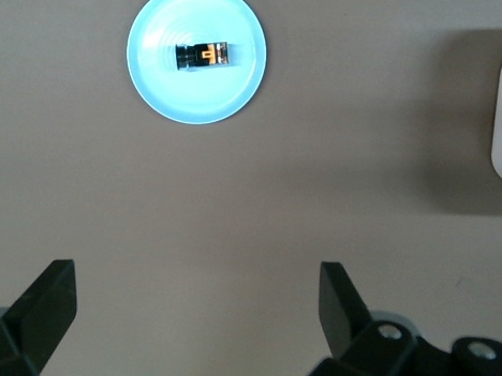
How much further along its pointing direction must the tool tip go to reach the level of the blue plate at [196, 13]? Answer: About 41.0 centimetres, forward only.
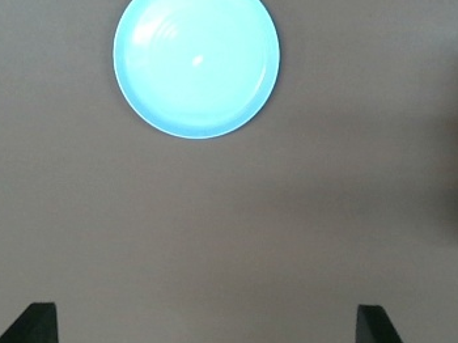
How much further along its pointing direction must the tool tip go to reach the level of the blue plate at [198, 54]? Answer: About 43.0 centimetres, forward only.
